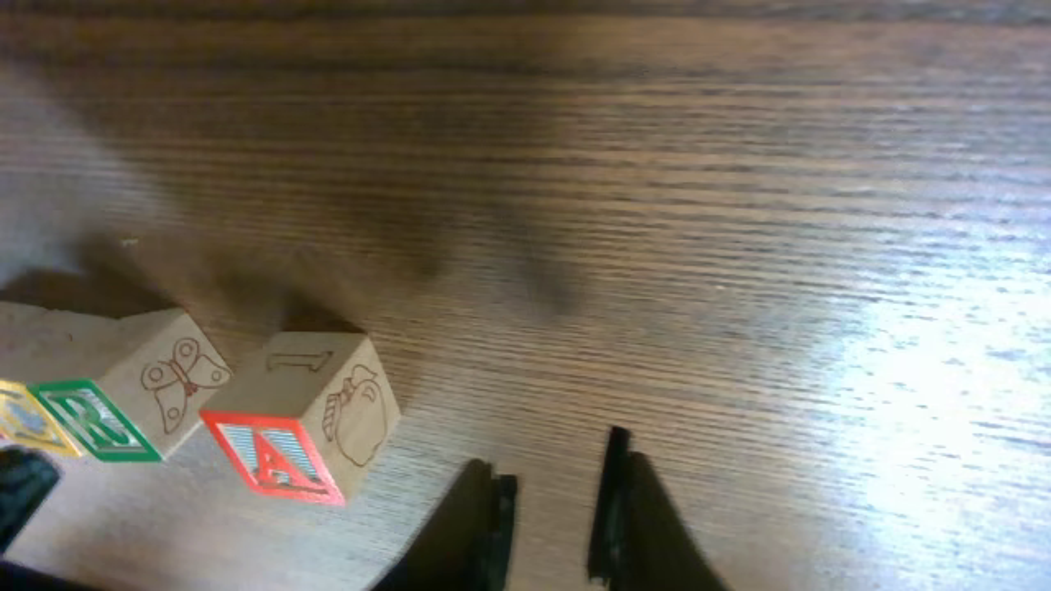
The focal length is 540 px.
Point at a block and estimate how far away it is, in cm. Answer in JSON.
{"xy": [301, 417], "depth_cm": 11.4}
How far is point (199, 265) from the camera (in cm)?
14.0
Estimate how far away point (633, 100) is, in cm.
8.8
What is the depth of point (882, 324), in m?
0.097
